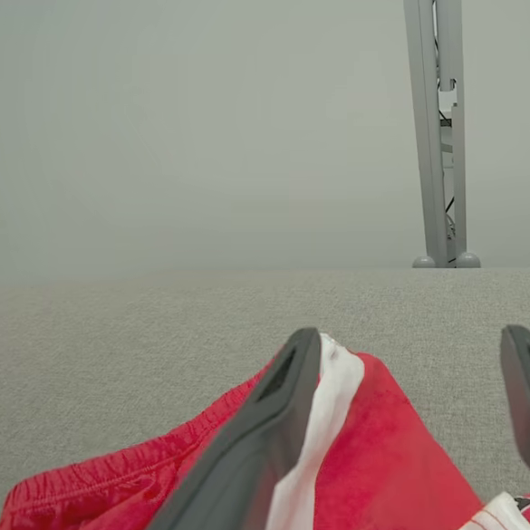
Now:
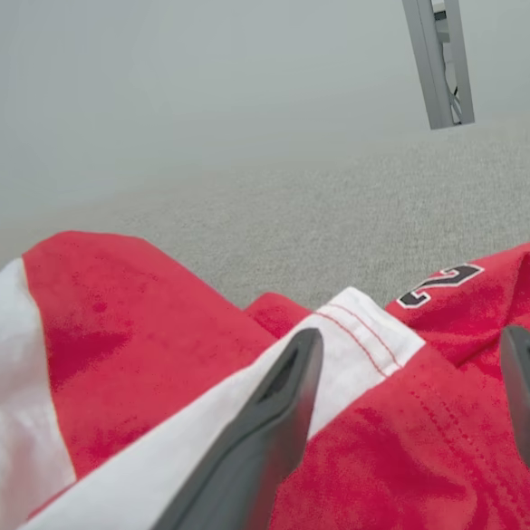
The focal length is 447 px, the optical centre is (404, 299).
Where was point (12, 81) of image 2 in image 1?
[34, 142]
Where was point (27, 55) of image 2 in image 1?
[56, 124]
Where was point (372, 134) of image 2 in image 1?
[372, 243]
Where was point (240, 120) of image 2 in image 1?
[250, 213]
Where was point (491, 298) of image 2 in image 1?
hidden
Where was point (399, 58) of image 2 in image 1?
[406, 185]
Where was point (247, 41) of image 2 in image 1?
[272, 149]
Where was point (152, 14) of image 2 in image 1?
[188, 112]
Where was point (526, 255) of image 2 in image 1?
out of view
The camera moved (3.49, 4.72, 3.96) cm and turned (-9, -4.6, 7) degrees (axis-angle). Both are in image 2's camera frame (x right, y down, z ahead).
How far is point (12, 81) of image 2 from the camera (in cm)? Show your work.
Match in image 1: (34, 142)
Lens distortion: too large to triangulate
Depth by eye ≈ 68.6 cm
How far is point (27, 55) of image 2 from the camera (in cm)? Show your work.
Match in image 1: (56, 124)
Lens distortion: too large to triangulate
Depth by eye ≈ 65.6 cm
